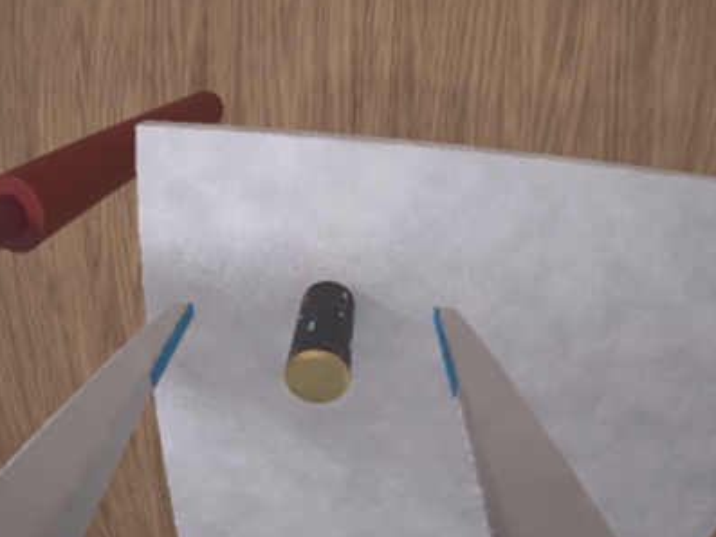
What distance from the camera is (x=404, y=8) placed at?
109.2 centimetres

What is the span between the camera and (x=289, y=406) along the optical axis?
61.0cm

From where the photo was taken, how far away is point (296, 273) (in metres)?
0.54

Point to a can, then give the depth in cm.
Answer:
(321,345), 43.2 cm

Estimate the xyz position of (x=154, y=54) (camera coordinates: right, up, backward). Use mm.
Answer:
(-473, 486, -1140)

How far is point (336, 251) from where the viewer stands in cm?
53.0

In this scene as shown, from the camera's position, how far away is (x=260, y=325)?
567 mm

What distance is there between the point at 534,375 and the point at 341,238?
0.878ft

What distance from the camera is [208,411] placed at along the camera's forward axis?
619 millimetres

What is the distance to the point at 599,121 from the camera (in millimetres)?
1181

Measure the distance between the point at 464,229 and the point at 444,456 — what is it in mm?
293

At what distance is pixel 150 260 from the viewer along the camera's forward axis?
0.54 metres

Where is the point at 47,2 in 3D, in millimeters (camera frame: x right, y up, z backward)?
(-763, 633, -1081)
